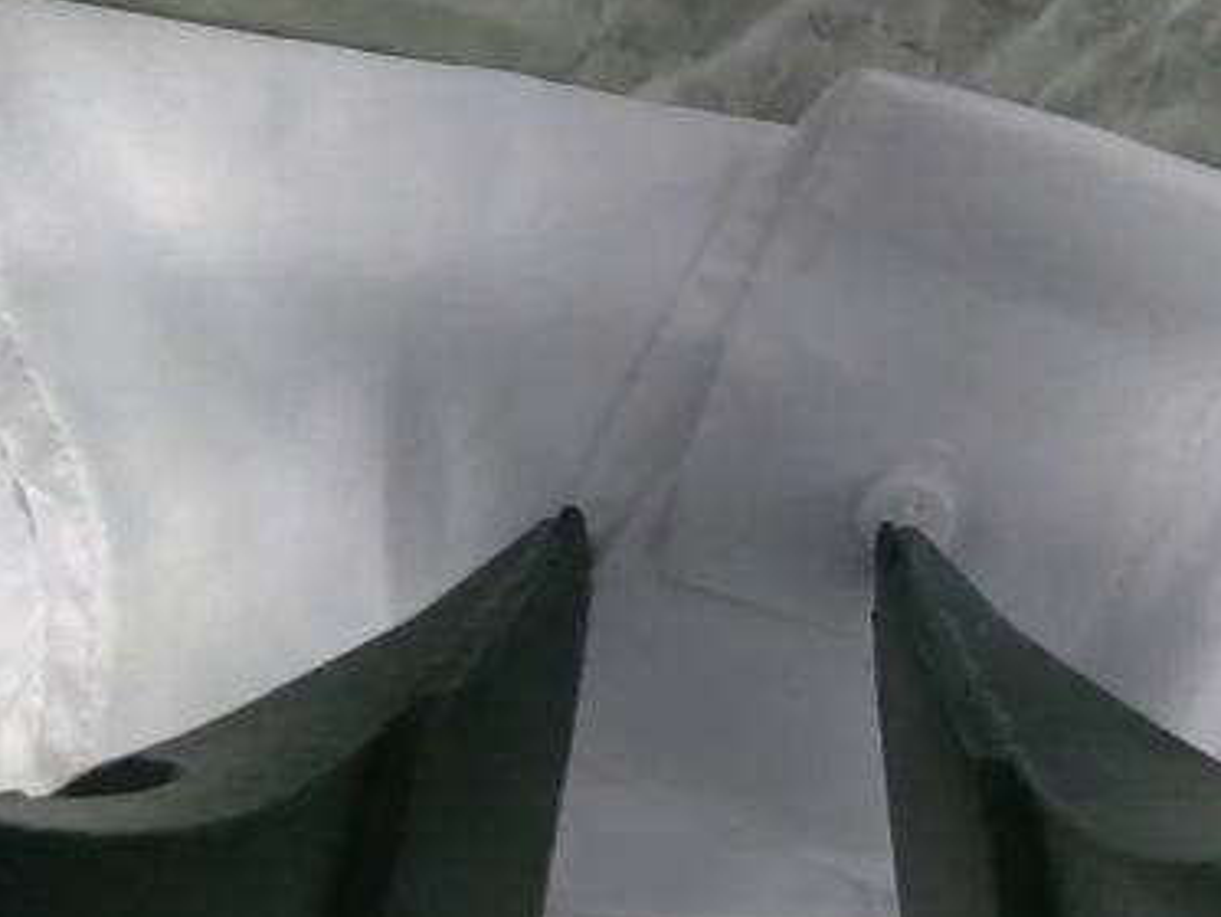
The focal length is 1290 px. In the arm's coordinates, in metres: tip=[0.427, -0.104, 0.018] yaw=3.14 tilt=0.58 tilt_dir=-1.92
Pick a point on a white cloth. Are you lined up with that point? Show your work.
White cloth: pixel (234, 335)
Spot straight below the gripper: (724, 542)
Gap right in the image ≈ -0.052 m
Gap up in the image ≈ 0.027 m
Image right, in the arm's axes = (cos(yaw), sin(yaw)) = (cos(3.14), sin(3.14)) = (-1.000, 0.002)
Image up, in the arm's axes = (-sin(yaw), cos(yaw)) = (-0.002, -1.000)
Move = gap right * image right + gap up * image up = -0.052 * (-1.000, 0.002) + 0.027 * (-0.002, -1.000) = (0.052, -0.027) m
Goal = tip + move = (0.427, -0.104) + (0.052, -0.027) = (0.479, -0.131) m
Length of the move = sqrt(0.052^2 + (-0.027)^2) = 0.059 m
Lined up (within 0.02 m)? 0.059 >= 0.02, so no
